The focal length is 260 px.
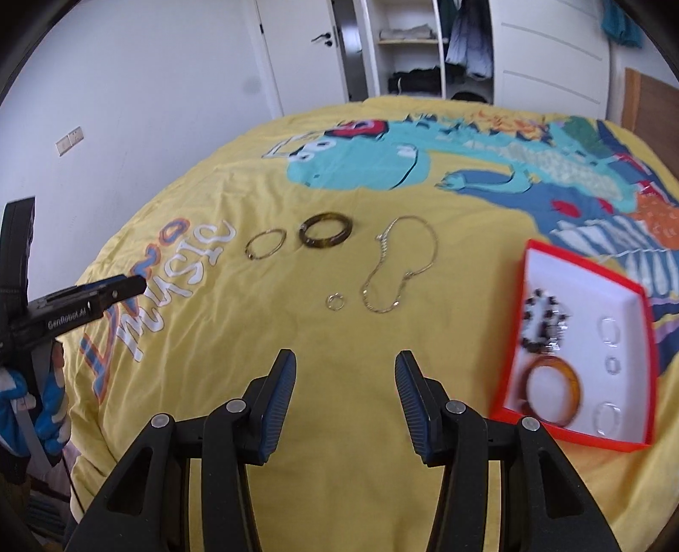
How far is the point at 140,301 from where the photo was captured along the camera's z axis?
332 millimetres

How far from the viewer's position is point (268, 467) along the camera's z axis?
17.3 cm

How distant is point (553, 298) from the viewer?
0.224 metres

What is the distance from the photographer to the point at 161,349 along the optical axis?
26.9cm

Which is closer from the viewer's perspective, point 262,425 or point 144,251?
point 262,425

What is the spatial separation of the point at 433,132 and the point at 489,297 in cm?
55.3

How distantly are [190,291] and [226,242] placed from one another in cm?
10.6

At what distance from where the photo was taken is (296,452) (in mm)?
181

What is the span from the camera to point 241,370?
0.243 metres

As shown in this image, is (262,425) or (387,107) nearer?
(262,425)

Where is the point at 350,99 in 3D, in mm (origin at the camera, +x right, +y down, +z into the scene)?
(71, -1262, 1570)

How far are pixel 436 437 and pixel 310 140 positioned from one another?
78.0 centimetres

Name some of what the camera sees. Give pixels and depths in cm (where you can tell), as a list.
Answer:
- open wardrobe (424,45)
- orange bangle (552,397)
- red box (524,271): 22.8 cm
- beaded bracelet (543,320)
- gold bangle (266,243)

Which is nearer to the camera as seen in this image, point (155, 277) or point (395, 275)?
point (395, 275)

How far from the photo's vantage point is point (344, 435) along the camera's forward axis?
0.615 feet

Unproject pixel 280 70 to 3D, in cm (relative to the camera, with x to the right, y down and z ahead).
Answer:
(-50.2, -173.9, 168.2)

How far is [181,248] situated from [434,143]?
1.955 ft

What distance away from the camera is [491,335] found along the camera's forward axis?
222 millimetres
